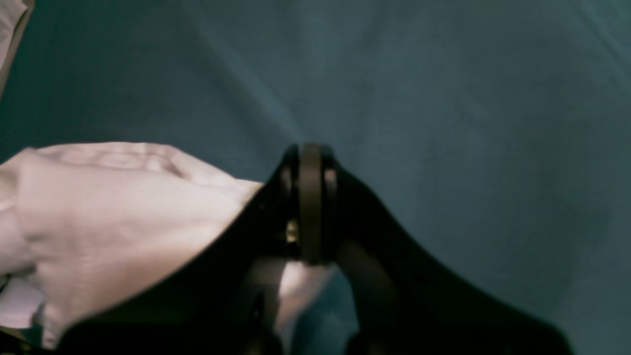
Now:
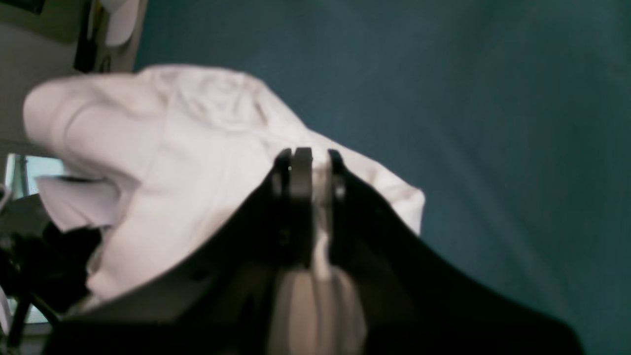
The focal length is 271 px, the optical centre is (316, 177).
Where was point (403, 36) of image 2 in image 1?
[302, 120]
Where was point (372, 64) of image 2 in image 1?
[281, 140]
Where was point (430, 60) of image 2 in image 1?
[325, 140]
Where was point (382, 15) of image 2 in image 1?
[283, 101]
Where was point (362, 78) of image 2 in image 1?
[273, 151]
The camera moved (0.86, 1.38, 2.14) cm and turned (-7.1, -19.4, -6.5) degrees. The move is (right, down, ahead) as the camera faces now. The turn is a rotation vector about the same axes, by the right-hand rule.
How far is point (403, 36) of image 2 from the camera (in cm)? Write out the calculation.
Match in image 1: (302, 120)
Lens distortion: small
Without the rotation = (302, 120) rotated by (7.1, 19.4, 6.5) degrees = (406, 84)
Shift in y = 84 - 36 = 48 px
Pixels from centre = 84 - 177 = -93 px
Depth = (focal length * move down - pixels from centre * move ahead) / shift = (271 * 1.38 - (-93) * 2.14) / 48 = (373.98 - (-199.02)) / 48 = 573 / 48 = 11.9 cm
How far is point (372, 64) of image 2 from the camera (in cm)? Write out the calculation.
Match in image 1: (281, 140)
Lens distortion: small
Without the rotation = (281, 140) rotated by (7.1, 19.4, 6.5) degrees = (381, 105)
Shift in y = 105 - 64 = 41 px
Pixels from centre = 105 - 177 = -72 px
Depth = (focal length * move down - pixels from centre * move ahead) / shift = (271 * 1.38 - (-72) * 2.14) / 41 = (373.98 - (-154.08)) / 41 = 528.06 / 41 = 12.9 cm
